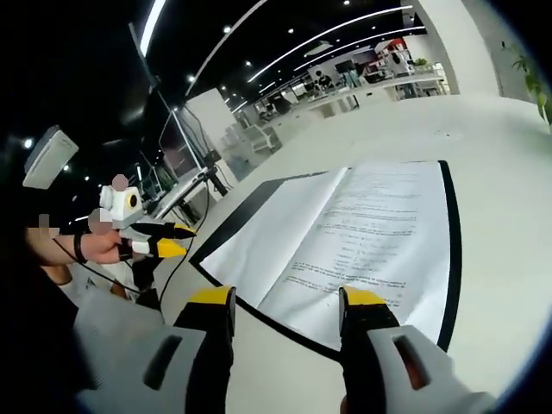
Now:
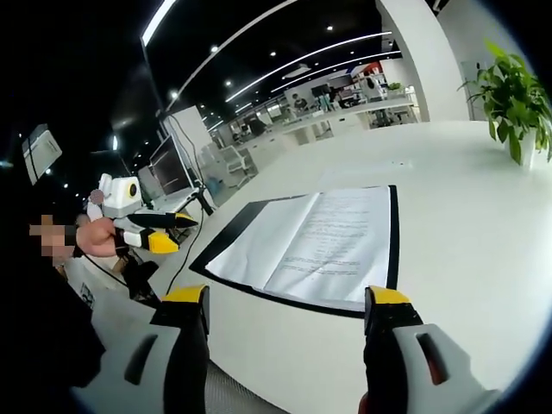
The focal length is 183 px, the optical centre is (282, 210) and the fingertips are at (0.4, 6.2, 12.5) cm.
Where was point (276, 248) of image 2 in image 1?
[283, 247]
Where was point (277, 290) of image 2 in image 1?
[275, 314]
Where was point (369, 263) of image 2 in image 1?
[420, 288]
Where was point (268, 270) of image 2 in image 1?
[268, 279]
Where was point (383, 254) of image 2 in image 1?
[440, 272]
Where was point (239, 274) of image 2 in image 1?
[235, 279]
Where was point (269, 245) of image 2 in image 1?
[276, 240]
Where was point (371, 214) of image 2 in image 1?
[418, 200]
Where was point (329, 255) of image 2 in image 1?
[357, 266]
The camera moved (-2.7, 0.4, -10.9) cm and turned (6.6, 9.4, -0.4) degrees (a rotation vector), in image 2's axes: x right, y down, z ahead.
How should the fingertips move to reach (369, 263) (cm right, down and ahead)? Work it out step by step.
Match in image 1: (420, 288)
Lens distortion: too large to triangulate
Depth by eye ≈ 22.8 cm
Right of the camera ≈ 12.2 cm
Down from the camera ≈ 7.4 cm
Offset = (right, down, depth) - fingertips = (12.2, 7.4, 22.8) - (0.4, 6.2, 12.5) = (11.8, 1.2, 10.3) cm
Between the fingers? no
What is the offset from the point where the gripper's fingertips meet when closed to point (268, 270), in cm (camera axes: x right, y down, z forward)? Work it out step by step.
Match in image 1: (268, 279)
Lens distortion: small
With the camera's turn undone = (268, 279) rotated by (-6.6, -9.4, 0.4) degrees = (235, 306)
Shift in y = 306 - 270 = 36 px
Pixels from centre = 306 - 210 = 96 px
Depth = (focal length * move down - pixels from centre * move ahead) / shift = (183 * 0.4 - 96 * (-10.9)) / 36 = (73.2 - (-1046.4)) / 36 = 1119.6 / 36 = 31.1 cm
Right of the camera ≈ -2.5 cm
Down from the camera ≈ 10.5 cm
Offset = (right, down, depth) - fingertips = (-2.5, 10.5, 31.1) - (0.4, 6.2, 12.5) = (-2.9, 4.3, 18.6) cm
Between the fingers? no
